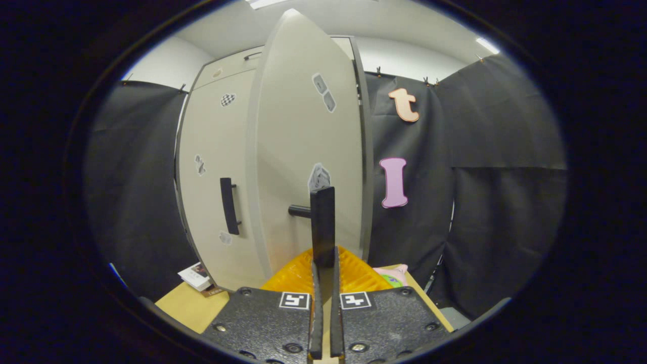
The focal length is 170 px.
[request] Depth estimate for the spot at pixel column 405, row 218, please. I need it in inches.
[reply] 35.6 inches
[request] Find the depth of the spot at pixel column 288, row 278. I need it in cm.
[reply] 8.8 centimetres
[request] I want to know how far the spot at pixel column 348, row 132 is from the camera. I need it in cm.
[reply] 30.1 centimetres
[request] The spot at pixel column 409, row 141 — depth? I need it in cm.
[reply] 85.0 centimetres
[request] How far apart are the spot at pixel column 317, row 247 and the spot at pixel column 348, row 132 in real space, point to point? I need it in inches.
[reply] 10.1 inches
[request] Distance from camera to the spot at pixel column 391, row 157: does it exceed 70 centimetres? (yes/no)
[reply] yes
